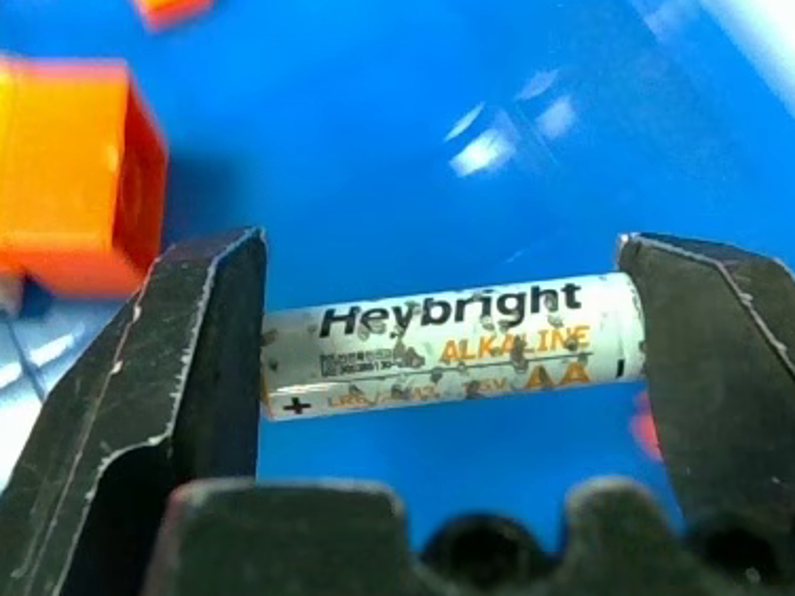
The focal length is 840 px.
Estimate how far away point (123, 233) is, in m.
0.132
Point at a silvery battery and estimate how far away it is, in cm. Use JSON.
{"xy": [449, 345], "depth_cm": 10.2}
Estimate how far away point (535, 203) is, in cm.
16.8
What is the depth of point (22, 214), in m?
0.127
